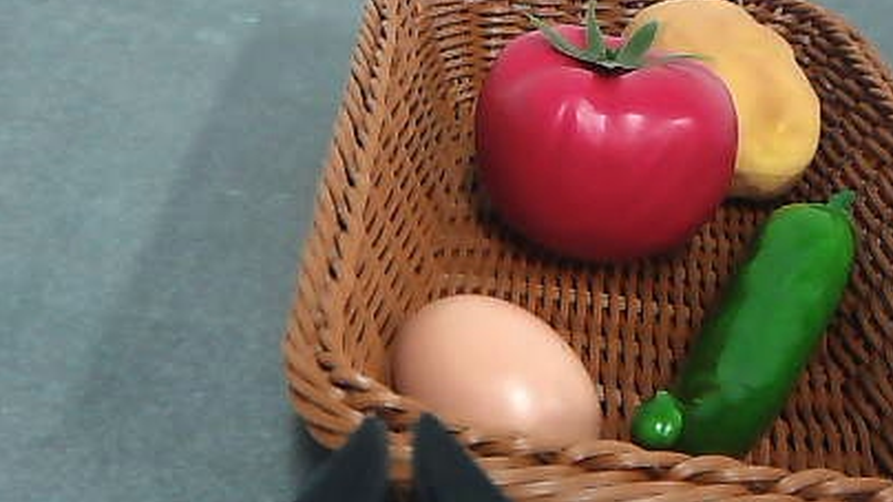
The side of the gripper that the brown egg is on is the right.
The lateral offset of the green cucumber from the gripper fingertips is 10.0 centimetres right.
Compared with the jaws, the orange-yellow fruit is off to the right.
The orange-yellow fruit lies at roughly 35.8 centimetres from the camera.
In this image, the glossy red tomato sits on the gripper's right.
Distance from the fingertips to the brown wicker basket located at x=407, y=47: 26.8 centimetres.
